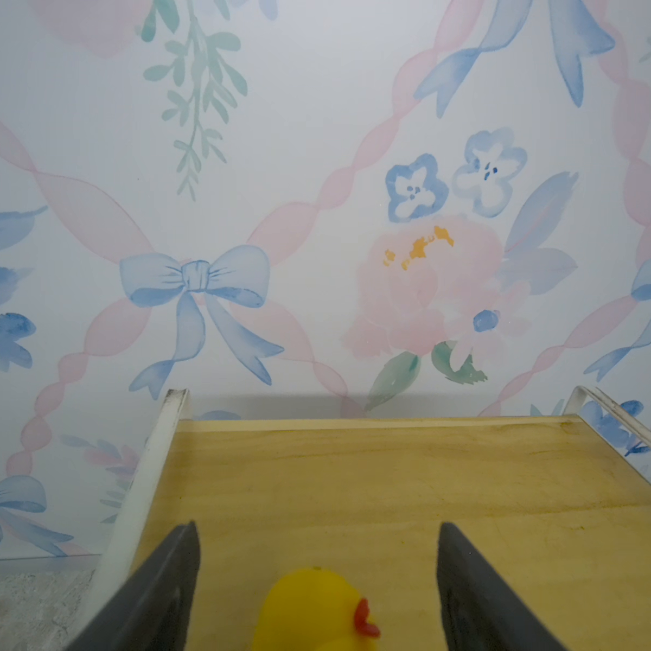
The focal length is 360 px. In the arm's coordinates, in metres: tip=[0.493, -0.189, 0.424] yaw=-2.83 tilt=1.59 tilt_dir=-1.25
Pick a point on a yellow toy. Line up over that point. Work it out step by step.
Yellow toy: at (315, 611)
Spot straight below the gripper: (308, 607)
Gap right in the picture ≈ 0.003 m
Gap up in the picture ≈ -0.001 m
Picture right, in the arm's axes = (cos(yaw), sin(yaw)) = (cos(-2.83), sin(-2.83)) = (-0.952, -0.307)
Picture up, in the arm's axes = (-sin(yaw), cos(yaw)) = (0.307, -0.952)
Move = gap right × picture right + gap up × picture up = 0.003 × (-0.952, -0.307) + (-0.001) × (0.307, -0.952) = (-0.003, 0.000) m
Goal = tip + move = (0.493, -0.189) + (-0.003, 0.000) = (0.490, -0.189) m
Length of the move = √((-0.003)² + 0.000²) = 0.003 m
Lined up already (within 0.02 m)? 0.003 < 0.02, so yes
